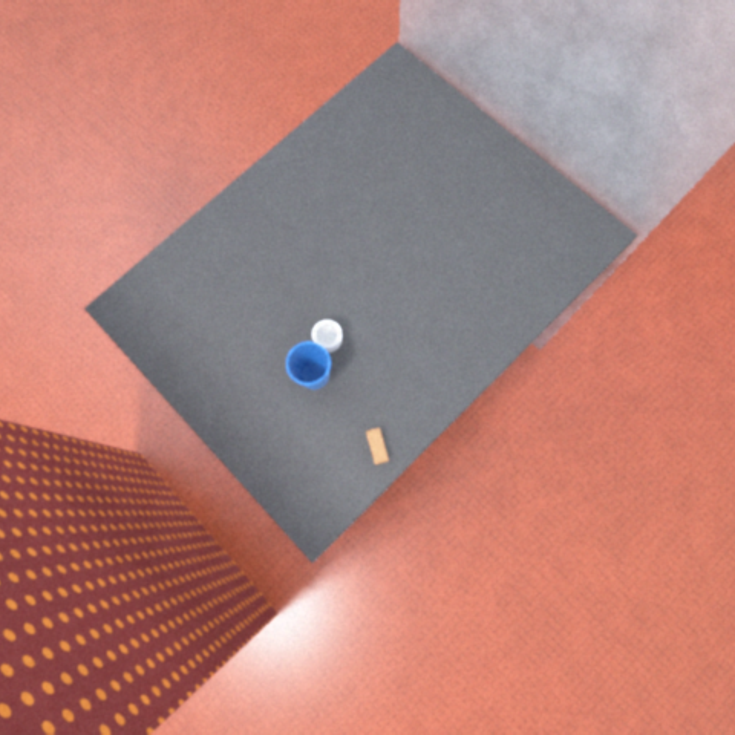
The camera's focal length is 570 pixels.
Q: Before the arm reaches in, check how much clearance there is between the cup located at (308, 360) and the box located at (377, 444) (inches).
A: 3.9
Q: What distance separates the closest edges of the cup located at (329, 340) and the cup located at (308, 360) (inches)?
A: 0.5
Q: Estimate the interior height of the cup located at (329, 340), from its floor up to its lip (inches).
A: 1.1
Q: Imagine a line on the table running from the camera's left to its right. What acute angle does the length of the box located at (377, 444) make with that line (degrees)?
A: 75
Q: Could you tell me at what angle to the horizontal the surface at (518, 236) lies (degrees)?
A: 0
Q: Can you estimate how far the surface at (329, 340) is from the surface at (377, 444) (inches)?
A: 7.4
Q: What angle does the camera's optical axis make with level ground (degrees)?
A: 76
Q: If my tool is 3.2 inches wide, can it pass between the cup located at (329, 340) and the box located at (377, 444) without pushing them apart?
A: Yep
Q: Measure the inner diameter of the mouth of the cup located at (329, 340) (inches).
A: 1.4
